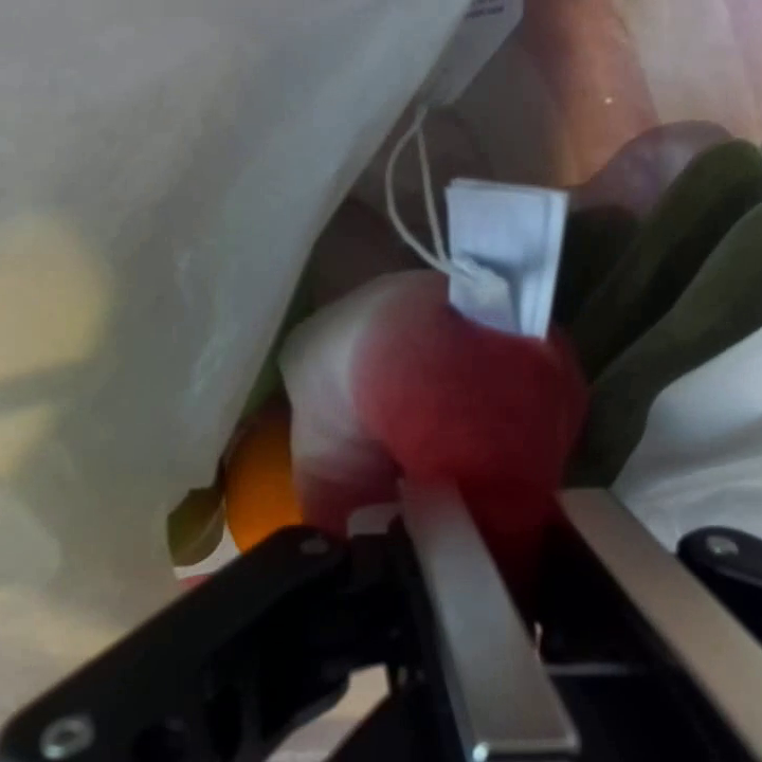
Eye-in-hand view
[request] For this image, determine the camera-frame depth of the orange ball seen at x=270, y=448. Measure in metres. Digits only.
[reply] 0.19
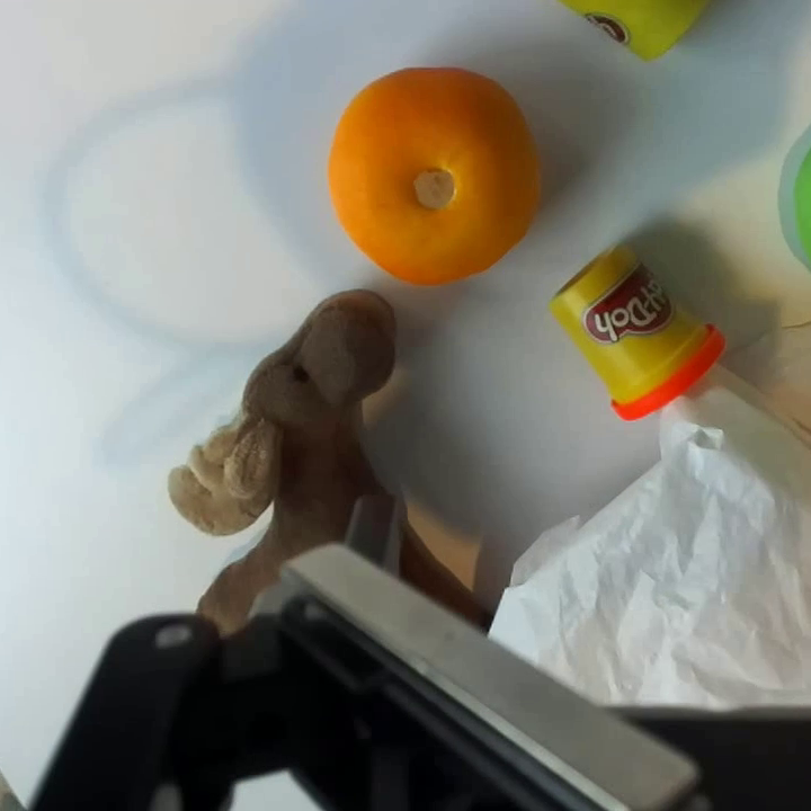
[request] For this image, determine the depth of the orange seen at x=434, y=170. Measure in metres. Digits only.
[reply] 0.28
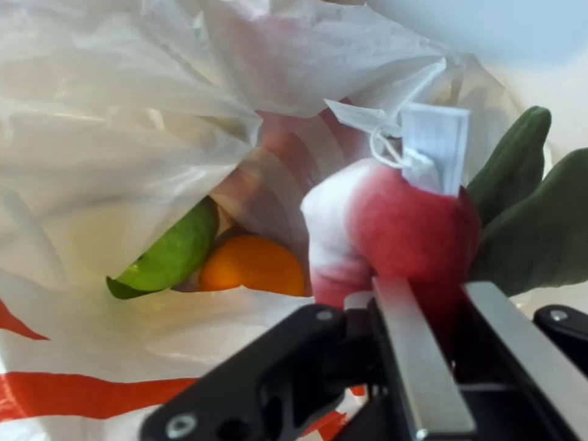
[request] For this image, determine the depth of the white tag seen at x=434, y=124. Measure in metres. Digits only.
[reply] 0.13
